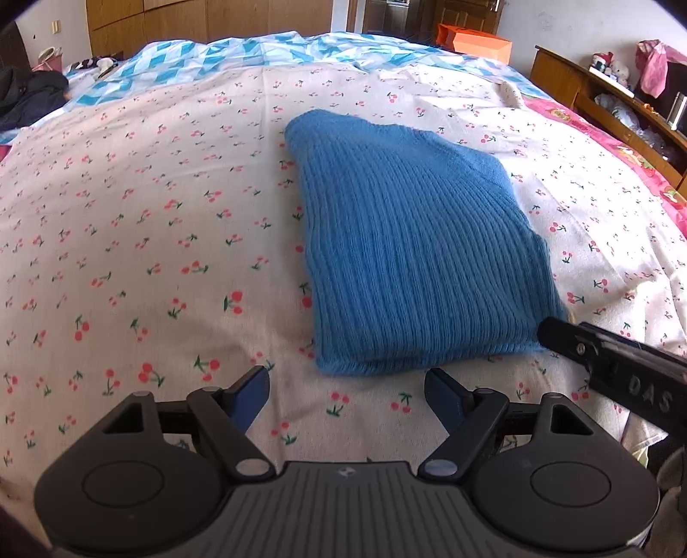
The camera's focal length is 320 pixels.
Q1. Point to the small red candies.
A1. not visible

Q2. Quick one: depth of the spot at pixel x=597, y=163? I need it in inches. No need to be exact. Say it as you would aloud.
A2. fifteen inches

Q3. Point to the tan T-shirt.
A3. not in view

Q4. Compute the depth of the cherry-print bed sheet seen at x=129, y=240 in camera coordinates. I need it in inches. No need to be exact. Say it as you would aloud.
A4. eight inches

Q5. Can you see a small blue ribbed knit sweater?
A5. yes

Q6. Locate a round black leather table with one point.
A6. not found

